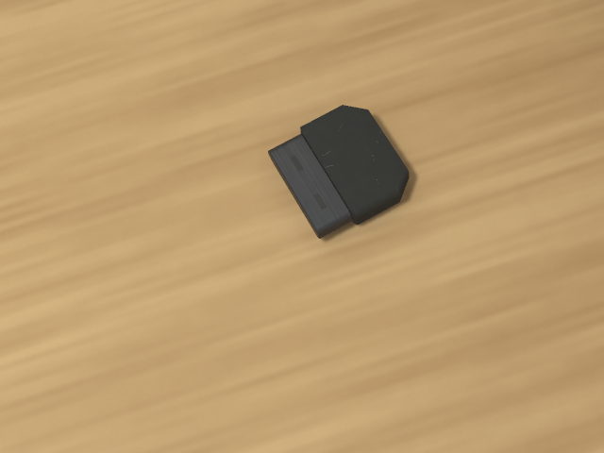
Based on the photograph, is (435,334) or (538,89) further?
(538,89)

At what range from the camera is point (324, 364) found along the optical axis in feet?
0.890

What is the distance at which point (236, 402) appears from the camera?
0.883 feet

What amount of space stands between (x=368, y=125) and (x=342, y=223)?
0.105ft

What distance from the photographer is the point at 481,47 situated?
11.99 inches

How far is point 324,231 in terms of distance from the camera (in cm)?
27.9

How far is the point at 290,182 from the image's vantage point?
28.5 cm

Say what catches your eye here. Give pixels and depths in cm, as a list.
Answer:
- plug (341,169): 28.3 cm

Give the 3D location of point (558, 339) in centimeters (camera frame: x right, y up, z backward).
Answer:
(7.2, -3.2, -26.8)

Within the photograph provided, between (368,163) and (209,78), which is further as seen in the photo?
(209,78)

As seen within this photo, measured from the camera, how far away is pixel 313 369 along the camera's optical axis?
0.271m

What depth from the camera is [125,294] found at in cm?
28.4

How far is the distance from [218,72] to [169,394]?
0.345ft

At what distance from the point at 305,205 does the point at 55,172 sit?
0.267 feet

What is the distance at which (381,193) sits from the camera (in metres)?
0.279

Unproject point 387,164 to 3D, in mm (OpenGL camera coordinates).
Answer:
(25, 18, -283)

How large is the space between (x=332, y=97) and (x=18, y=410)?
13.3cm
